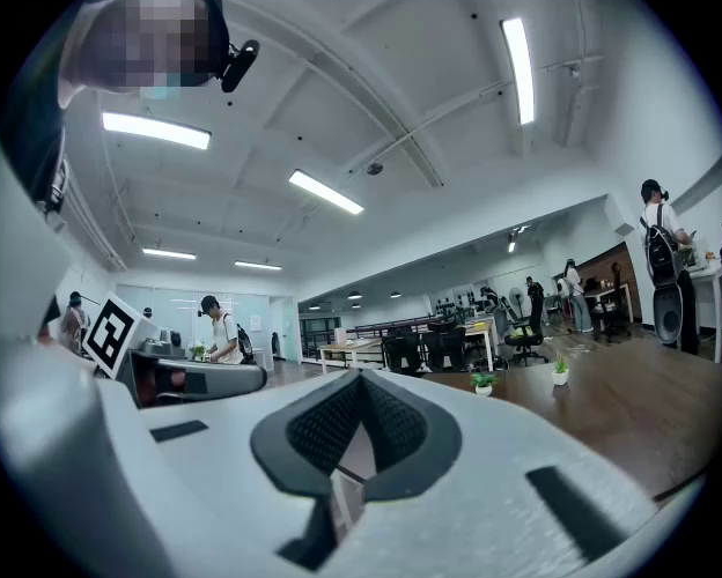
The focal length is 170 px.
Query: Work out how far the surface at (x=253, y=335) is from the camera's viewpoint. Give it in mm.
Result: 4683 millimetres
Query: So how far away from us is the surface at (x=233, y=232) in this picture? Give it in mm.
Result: 3910 millimetres
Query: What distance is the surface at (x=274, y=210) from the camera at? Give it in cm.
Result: 348.9 centimetres
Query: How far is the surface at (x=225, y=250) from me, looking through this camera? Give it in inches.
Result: 178.5 inches
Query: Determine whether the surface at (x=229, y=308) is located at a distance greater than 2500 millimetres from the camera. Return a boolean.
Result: true
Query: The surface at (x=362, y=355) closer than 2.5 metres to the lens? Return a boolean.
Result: false
